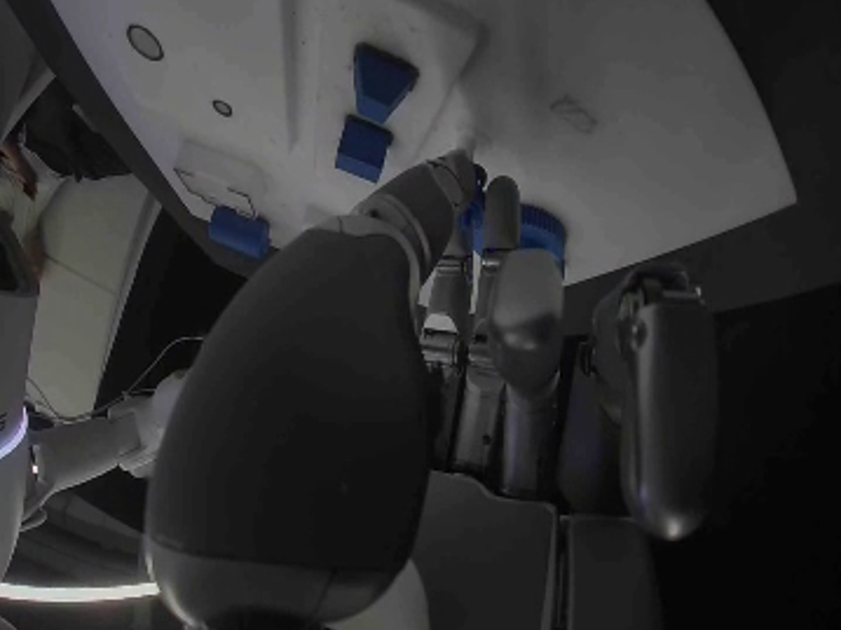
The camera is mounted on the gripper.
Input: Determine the physical width of the blue block at <383, 80>. No need to be exact.
Output: 2 cm
Input: How far away does the blue block at <383, 80> sit from the point where this was shot? No need to be exact.
Output: 10 cm
